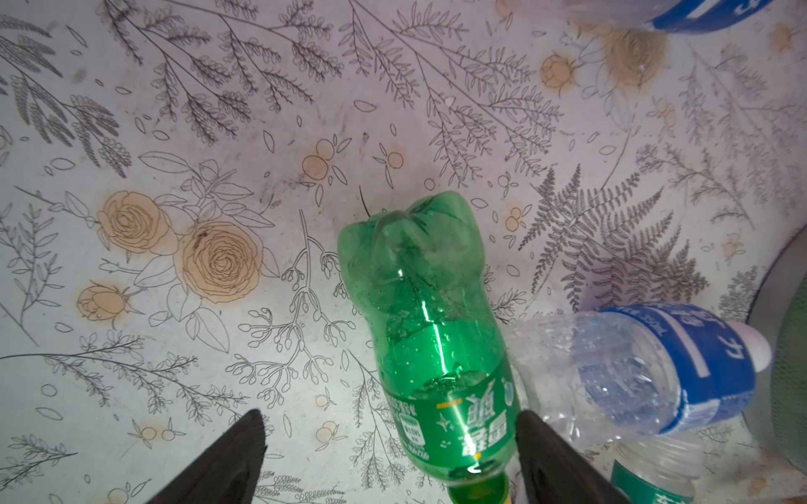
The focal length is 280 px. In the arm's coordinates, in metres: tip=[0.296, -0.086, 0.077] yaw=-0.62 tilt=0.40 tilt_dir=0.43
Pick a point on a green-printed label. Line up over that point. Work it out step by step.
Green-printed label: at (455, 429)
Where the gripper would land: (363, 343)
Offset right in the picture ≈ 0.028 m
Offset up in the picture ≈ -0.012 m
Picture right, in the arm's axes = (cos(yaw), sin(yaw)) = (cos(-0.62), sin(-0.62)) = (0.814, -0.581)
Picture up, in the arm's axes = (-sin(yaw), cos(yaw)) = (0.581, 0.814)
Move = offset right × picture right + offset up × picture up = 0.028 × (0.814, -0.581) + (-0.012) × (0.581, 0.814) = (0.016, -0.026) m
Target = tip + move = (0.296, -0.086) + (0.016, -0.026) = (0.312, -0.112) m
Length of the move = √(0.016² + (-0.026)²) = 0.031 m
Lined up before the move (within 0.02 m)? 0.031 ≥ 0.02, so no
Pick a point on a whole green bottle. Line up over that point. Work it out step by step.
Whole green bottle: at (413, 254)
Where the gripper would land: (363, 343)
Offset right in the picture ≈ 0.013 m
Offset up in the picture ≈ 0.052 m
Picture right, in the arm's axes = (cos(yaw), sin(yaw)) = (cos(-0.62), sin(-0.62)) = (0.814, -0.581)
Picture up, in the arm's axes = (-sin(yaw), cos(yaw)) = (0.581, 0.814)
Move = offset right × picture right + offset up × picture up = 0.013 × (0.814, -0.581) + 0.052 × (0.581, 0.814) = (0.041, 0.035) m
Target = tip + move = (0.296, -0.086) + (0.041, 0.035) = (0.337, -0.051) m
Length of the move = √(0.041² + 0.035²) = 0.054 m
Lined up before the move (within 0.02 m)? 0.054 ≥ 0.02, so no
